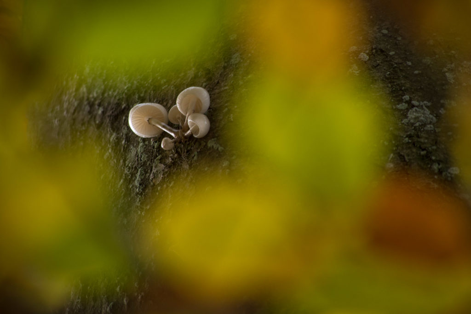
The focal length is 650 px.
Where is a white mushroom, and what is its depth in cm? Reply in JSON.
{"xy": [150, 120], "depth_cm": 72.0}
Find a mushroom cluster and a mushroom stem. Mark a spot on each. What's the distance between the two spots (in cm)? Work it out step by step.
Mushroom cluster: at (176, 115), depth ≈ 72.6 cm
Mushroom stem: at (189, 113), depth ≈ 70.4 cm
Gap across the image ≈ 1.6 cm
Depth gap = 72.6 - 70.4 = 2.2 cm
Distance = sqrt(gap across the image^2 + depth gap^2) = sqrt(1.6^2 + 2.2^2) = 2.7 cm
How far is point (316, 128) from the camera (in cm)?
68.3
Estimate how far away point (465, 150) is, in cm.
64.9
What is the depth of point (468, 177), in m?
0.636
